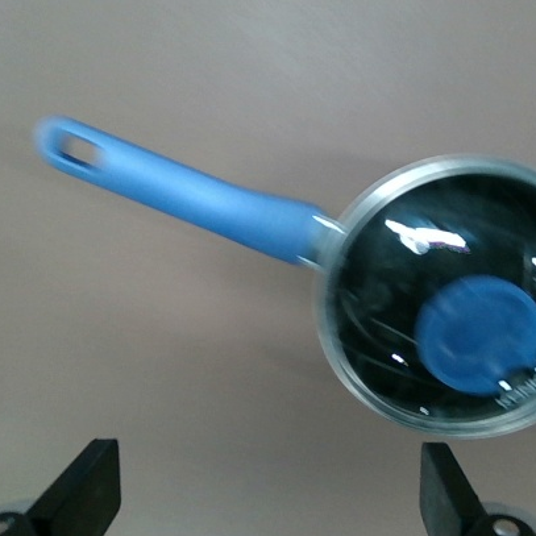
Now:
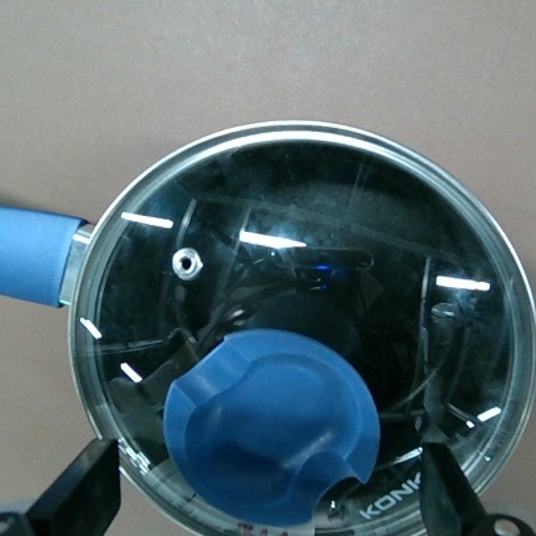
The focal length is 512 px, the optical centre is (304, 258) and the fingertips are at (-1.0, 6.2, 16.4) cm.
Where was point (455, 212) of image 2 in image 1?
out of view
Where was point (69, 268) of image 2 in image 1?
[314, 239]
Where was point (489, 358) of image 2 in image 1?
out of view
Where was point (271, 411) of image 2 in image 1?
[485, 323]
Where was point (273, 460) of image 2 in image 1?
[481, 353]
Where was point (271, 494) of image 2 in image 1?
[475, 373]
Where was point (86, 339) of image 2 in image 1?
[336, 287]
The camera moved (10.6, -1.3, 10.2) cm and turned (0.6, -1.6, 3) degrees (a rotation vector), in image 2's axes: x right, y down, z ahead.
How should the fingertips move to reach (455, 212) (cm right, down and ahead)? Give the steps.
Same point in image 1: out of view, so can't triangulate
Depth ~ 17.5 cm
Right of the camera = (x - centre x) * depth / focal length = (455 - 304) * 17.5 / 512 = 5.2 cm
Down from the camera = (y - centre y) * depth / focal length = (212 - 258) * 17.5 / 512 = -1.6 cm
Offset = (right, down, depth) - fingertips = (5.2, -1.6, 17.5) - (-1.0, 6.2, 16.4) = (6.2, -7.8, 1.1) cm
Is that point where the fingertips would close? no
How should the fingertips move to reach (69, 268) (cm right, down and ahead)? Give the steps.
Same point in image 1: (314, 239)
Lens distortion: small
Without the rotation = (314, 239) rotated by (-0.6, 1.6, -3) degrees = (327, 243)
Parallax in x = 327 - 69 = 258 px
Pixels from centre = 327 - 304 = 23 px
Depth = (focal length * move right - pixels from centre * move ahead) / parallax = (512 * 10.6 - 23 * 10.2) / 258 = (5427.2 - 234.6) / 258 = 5192.6 / 258 = 20.1 cm
Right of the camera = (x - centre x) * depth / focal length = (69 - 304) * 20.1 / 512 = -9.2 cm
Down from the camera = (y - centre y) * depth / focal length = (268 - 258) * 20.1 / 512 = 0.4 cm
Offset = (right, down, depth) - fingertips = (-9.2, 0.4, 20.1) - (-1.0, 6.2, 16.4) = (-8.2, -5.8, 3.7) cm
Is that point where the fingertips would close? no
